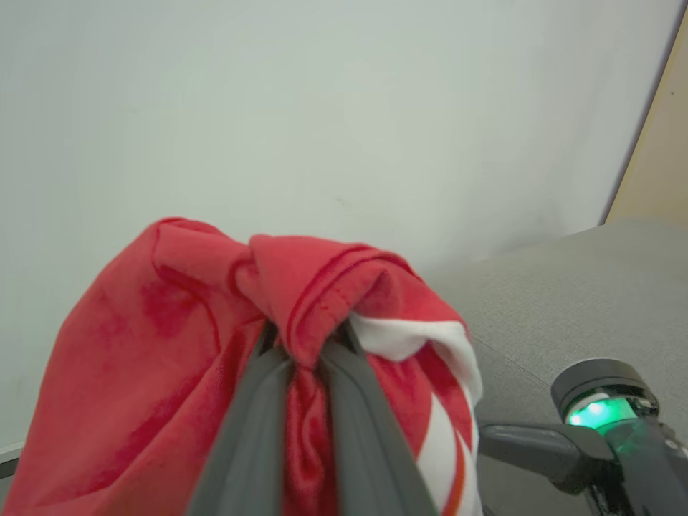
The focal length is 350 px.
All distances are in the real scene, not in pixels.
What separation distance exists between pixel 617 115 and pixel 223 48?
4.438ft

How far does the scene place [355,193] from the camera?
0.765m

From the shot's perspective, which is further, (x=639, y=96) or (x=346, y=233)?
(x=639, y=96)

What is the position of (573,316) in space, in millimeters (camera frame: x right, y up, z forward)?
(353, -91, 574)

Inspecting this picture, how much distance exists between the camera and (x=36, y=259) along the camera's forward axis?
449mm

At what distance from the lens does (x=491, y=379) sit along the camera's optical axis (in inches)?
19.70

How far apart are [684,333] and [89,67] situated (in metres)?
0.881

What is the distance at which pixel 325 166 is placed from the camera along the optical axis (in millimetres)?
696

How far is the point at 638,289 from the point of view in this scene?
0.617 metres

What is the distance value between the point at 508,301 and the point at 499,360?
0.138 meters

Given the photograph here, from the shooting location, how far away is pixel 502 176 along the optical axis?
1.058 metres

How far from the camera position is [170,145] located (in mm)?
513

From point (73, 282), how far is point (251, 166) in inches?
13.52

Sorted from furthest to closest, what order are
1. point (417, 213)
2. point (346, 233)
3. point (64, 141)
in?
point (417, 213), point (346, 233), point (64, 141)

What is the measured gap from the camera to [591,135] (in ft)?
4.100

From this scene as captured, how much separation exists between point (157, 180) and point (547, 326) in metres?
0.637

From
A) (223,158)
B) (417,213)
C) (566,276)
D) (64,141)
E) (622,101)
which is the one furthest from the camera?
(622,101)

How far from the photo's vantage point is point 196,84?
507 millimetres

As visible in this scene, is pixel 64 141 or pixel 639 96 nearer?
pixel 64 141

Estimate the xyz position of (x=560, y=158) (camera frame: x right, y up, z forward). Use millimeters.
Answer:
(682, 316, 1197)

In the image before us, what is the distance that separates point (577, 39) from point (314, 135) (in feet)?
2.713

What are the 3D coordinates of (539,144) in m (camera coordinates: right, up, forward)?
(0.566, 0.330, 1.096)

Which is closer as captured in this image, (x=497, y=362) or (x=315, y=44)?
(x=497, y=362)
